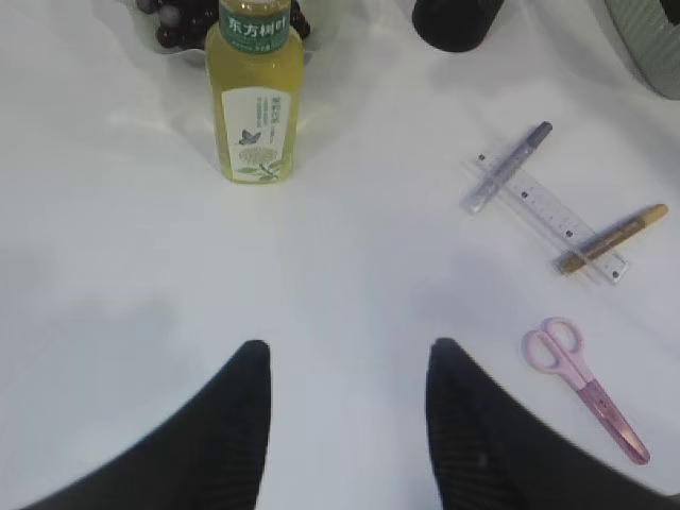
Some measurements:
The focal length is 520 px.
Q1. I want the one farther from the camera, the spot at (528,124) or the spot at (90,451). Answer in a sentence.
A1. The spot at (528,124) is farther.

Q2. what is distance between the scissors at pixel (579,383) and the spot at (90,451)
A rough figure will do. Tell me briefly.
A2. About 0.36 m.

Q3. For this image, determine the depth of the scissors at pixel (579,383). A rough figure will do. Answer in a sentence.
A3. I'd estimate 0.41 m.

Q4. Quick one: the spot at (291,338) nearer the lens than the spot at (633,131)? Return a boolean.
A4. True

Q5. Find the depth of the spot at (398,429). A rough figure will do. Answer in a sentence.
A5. It's about 0.38 m away.

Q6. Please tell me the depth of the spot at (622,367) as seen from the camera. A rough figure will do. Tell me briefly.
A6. About 0.42 m.

